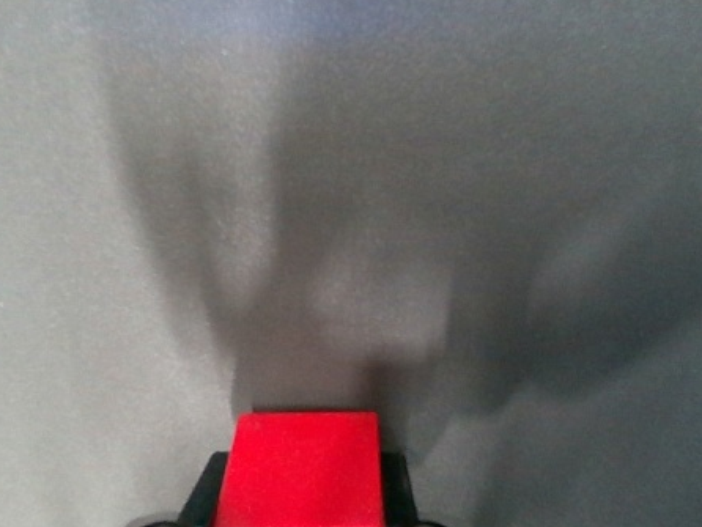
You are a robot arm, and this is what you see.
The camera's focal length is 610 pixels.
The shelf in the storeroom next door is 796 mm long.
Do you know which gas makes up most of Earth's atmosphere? Nitrogen
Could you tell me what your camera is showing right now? A red block sits at the bottom edge with black parts on either side of it, against a plain grey surface with soft shadows.
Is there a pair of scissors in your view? No, I can't see any scissors.
Pixel [16, 150] from pixel [65, 504], distance? [inches] The segment joining pixel [16, 150] and pixel [65, 504] has a length of 4.2 inches.
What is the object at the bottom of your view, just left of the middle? A red block
Tell me the distance between the red cube @ [301, 516] and pixel [620, 243]. [inches] The actual distance between the red cube @ [301, 516] and pixel [620, 243] is close to 3.4 inches.
Estimate depth: the red cube @ [301, 516]. [inches] The red cube @ [301, 516] has a depth from the camera of 4.8 inches.
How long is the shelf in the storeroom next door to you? 796 mm
